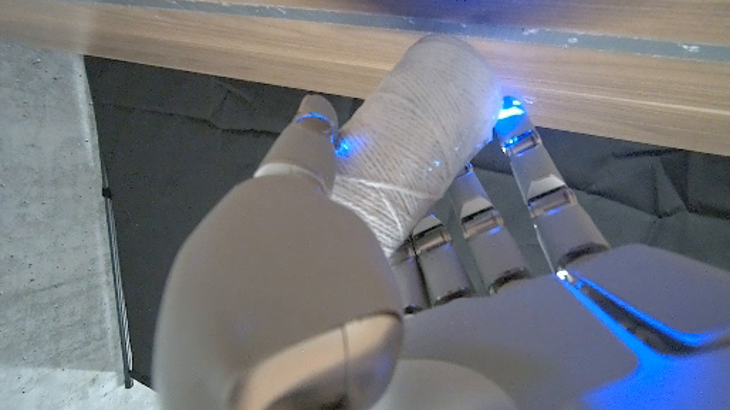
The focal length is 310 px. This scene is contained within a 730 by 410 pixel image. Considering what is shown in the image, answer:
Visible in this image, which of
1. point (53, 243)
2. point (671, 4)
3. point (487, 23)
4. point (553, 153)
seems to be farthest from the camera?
point (53, 243)

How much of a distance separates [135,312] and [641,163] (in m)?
1.225

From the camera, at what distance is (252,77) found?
0.484m

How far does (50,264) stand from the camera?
0.791 meters

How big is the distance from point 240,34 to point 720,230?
63.6 cm

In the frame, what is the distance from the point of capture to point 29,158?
0.721 meters

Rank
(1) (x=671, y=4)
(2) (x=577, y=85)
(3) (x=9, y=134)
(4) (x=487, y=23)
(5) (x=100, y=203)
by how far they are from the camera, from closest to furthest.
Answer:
(1) (x=671, y=4), (4) (x=487, y=23), (2) (x=577, y=85), (3) (x=9, y=134), (5) (x=100, y=203)

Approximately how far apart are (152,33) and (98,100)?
610 millimetres

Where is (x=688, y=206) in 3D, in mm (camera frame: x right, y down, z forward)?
(455, 2, 427)

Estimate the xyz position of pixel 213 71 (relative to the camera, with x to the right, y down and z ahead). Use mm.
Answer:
(-241, -195, 521)

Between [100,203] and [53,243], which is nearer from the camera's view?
[53,243]

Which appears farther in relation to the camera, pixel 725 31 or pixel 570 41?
pixel 570 41

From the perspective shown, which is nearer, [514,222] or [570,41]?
[570,41]

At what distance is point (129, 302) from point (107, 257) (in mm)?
135

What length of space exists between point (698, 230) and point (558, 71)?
0.413 m

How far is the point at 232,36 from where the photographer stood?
0.969 ft

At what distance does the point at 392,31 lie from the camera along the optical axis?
8.16 inches

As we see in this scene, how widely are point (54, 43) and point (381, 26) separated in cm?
68.5

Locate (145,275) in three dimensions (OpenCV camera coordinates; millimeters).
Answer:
(-601, 181, 879)

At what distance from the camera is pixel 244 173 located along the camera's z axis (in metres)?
0.683

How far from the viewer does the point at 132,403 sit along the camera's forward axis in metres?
1.086

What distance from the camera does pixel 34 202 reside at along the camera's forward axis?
0.744 m

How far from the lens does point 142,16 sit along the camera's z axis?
0.297 metres
